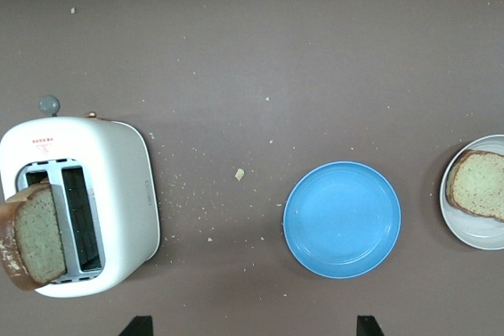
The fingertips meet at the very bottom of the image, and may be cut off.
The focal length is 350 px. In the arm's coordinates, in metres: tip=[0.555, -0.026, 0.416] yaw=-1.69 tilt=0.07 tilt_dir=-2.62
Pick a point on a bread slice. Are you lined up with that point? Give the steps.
Bread slice: pixel (24, 223)
Spot straight below the gripper: (261, 193)
Offset right in the image ≈ -0.247 m
Offset up in the image ≈ 0.008 m, after correcting for the viewing angle (in raw pixels, the point is below the landing spot)
Image right, in the arm's axes = (cos(yaw), sin(yaw)) = (cos(-1.69), sin(-1.69)) = (-0.119, -0.993)
Image up, in the arm's axes = (-sin(yaw), cos(yaw)) = (0.993, -0.119)
Move = offset right × image right + offset up × image up = -0.247 × (-0.119, -0.993) + 0.008 × (0.993, -0.119) = (0.037, 0.244) m
Goal = tip + move = (0.555, -0.026) + (0.037, 0.244) = (0.592, 0.218) m
Distance to move = √(0.037² + 0.244²) = 0.247 m
Lined up (within 0.02 m)? 0.247 ≥ 0.02, so no
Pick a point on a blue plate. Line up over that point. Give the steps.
Blue plate: pixel (341, 215)
Spot straight below the gripper: (261, 193)
Offset right in the image ≈ 0.136 m
Offset up in the image ≈ -0.041 m
Image right, in the arm's axes = (cos(yaw), sin(yaw)) = (cos(-1.69), sin(-1.69)) = (-0.119, -0.993)
Image up, in the arm's axes = (-sin(yaw), cos(yaw)) = (0.993, -0.119)
Move = offset right × image right + offset up × image up = 0.136 × (-0.119, -0.993) + (-0.041) × (0.993, -0.119) = (-0.057, -0.130) m
Goal = tip + move = (0.555, -0.026) + (-0.057, -0.130) = (0.498, -0.156) m
Distance to move = √((-0.057)² + (-0.130)²) = 0.142 m
Lined up before the move (within 0.02 m)? 0.142 ≥ 0.02, so no
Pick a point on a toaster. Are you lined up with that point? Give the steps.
Toaster: pixel (93, 160)
Spot straight below the gripper: (261, 193)
Offset right in the image ≈ -0.197 m
Offset up in the image ≈ 0.068 m
Image right, in the arm's axes = (cos(yaw), sin(yaw)) = (cos(-1.69), sin(-1.69)) = (-0.119, -0.993)
Image up, in the arm's axes = (-sin(yaw), cos(yaw)) = (0.993, -0.119)
Move = offset right × image right + offset up × image up = -0.197 × (-0.119, -0.993) + 0.068 × (0.993, -0.119) = (0.091, 0.188) m
Goal = tip + move = (0.555, -0.026) + (0.091, 0.188) = (0.646, 0.162) m
Distance to move = √(0.091² + 0.188²) = 0.209 m
Lined up (within 0.02 m)? 0.209 ≥ 0.02, so no
